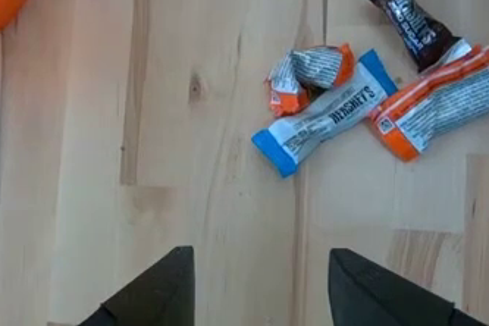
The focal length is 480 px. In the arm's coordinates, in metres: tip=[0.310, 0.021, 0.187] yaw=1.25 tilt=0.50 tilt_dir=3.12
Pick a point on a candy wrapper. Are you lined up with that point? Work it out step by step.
Candy wrapper: pixel (475, 85)
Spot straight below the gripper: (288, 254)
Error right in the image ≈ 0.111 m
Error up in the image ≈ 0.096 m
Image right, in the arm's axes = (cos(yaw), sin(yaw)) = (cos(1.25), sin(1.25)) = (0.315, 0.949)
Image up, in the arm's axes = (-sin(yaw), cos(yaw)) = (-0.949, 0.315)
Move = error right × image right + error up × image up = 0.111 × (0.315, 0.949) + 0.096 × (-0.949, 0.315) = (-0.056, 0.136) m
New position = tip + move = (0.310, 0.021) + (-0.056, 0.136) = (0.254, 0.157) m
Length of the move = √((-0.056)² + 0.136²) = 0.147 m
Lined up (within 0.02 m)? 0.147 ≥ 0.02, so no
